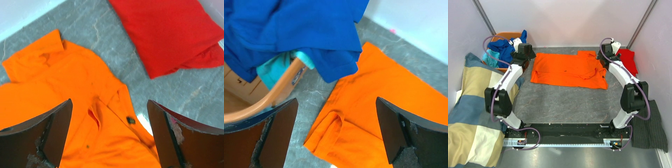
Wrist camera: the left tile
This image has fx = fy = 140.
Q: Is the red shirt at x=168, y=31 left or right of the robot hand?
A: For the red shirt at x=168, y=31, it's right.
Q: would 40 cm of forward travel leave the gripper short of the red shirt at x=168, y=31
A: nope
